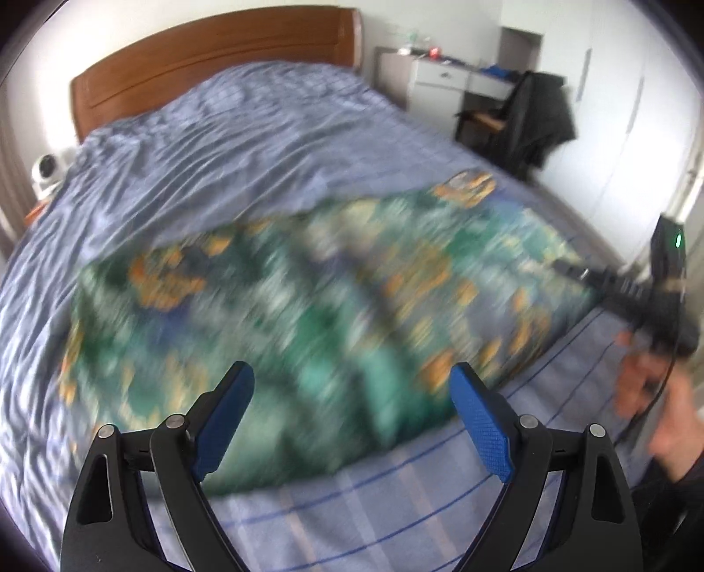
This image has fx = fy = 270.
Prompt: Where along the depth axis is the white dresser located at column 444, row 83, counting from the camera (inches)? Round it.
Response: approximately 47 inches

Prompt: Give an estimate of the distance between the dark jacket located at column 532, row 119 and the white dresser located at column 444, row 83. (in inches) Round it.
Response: approximately 23 inches

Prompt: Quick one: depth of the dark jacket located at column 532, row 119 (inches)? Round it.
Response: approximately 45 inches

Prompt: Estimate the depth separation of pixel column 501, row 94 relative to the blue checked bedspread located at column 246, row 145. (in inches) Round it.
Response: approximately 27 inches

